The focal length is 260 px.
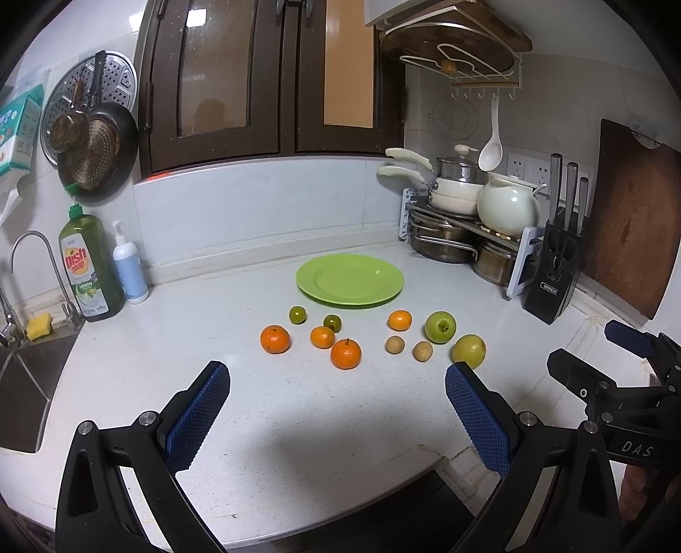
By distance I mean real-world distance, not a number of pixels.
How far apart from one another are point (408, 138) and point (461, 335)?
636mm

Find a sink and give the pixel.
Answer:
(16, 383)

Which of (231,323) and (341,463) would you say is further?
(231,323)

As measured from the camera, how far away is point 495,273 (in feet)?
1.807

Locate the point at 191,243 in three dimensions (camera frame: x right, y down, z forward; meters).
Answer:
(-0.346, -0.108, 0.545)

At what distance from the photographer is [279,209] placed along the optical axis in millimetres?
610

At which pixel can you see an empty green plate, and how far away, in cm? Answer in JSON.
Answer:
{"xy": [349, 280], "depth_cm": 55.3}

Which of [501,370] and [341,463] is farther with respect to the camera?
[501,370]

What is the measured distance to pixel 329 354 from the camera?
365mm

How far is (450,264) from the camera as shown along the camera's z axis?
0.652 m

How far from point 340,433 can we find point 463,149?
0.698 metres

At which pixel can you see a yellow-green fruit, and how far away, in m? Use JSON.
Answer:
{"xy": [468, 350], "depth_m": 0.316}

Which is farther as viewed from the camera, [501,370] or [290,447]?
[501,370]

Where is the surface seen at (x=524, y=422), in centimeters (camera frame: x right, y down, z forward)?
(6.1, 4.3, 6.0)

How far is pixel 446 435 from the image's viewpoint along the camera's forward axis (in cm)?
24.2

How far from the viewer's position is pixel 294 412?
0.906 feet

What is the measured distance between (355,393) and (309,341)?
0.118 m

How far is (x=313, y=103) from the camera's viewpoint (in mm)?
566

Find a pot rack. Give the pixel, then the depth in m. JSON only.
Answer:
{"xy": [522, 257], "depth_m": 0.430}

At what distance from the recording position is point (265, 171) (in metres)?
0.550

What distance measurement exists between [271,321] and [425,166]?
54.7 cm

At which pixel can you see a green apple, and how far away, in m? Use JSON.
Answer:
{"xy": [440, 326], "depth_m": 0.368}
